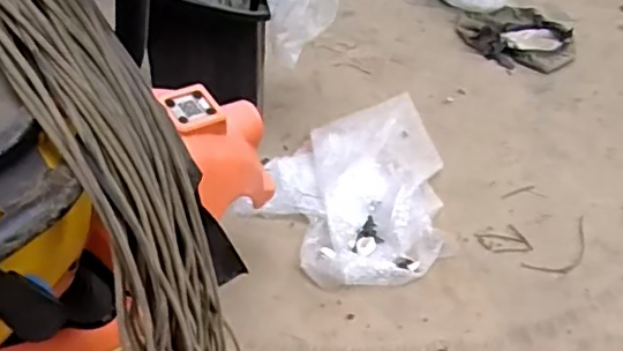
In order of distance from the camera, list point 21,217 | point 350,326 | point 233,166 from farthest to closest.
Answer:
1. point 350,326
2. point 233,166
3. point 21,217

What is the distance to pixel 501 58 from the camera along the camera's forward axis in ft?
5.199

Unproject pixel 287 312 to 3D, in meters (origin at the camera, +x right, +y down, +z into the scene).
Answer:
(-0.035, 0.203, 0.962)

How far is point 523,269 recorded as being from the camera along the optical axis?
1.081m

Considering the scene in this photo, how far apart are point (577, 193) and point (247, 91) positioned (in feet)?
2.100

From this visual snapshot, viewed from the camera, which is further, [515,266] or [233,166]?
[515,266]

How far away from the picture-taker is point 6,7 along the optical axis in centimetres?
37.2

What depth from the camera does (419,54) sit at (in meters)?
1.610

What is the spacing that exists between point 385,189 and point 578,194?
37.2 centimetres

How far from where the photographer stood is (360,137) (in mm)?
1289

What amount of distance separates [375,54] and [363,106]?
24.9 cm

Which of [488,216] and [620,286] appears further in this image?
[488,216]

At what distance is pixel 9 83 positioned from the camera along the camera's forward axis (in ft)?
1.202

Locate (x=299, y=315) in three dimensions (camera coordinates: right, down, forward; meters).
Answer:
(-0.018, 0.207, 0.958)

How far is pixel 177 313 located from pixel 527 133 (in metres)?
1.069

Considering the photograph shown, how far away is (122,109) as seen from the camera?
38.4cm

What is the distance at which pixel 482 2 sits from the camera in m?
1.722

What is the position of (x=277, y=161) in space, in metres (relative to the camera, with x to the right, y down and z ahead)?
(-0.062, -0.026, 1.192)

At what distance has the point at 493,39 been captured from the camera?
1.598m

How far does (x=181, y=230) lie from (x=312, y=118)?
0.932 meters

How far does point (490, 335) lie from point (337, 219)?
0.300 metres

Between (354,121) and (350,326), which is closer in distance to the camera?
(350,326)

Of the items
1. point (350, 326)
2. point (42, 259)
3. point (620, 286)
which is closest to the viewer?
point (42, 259)
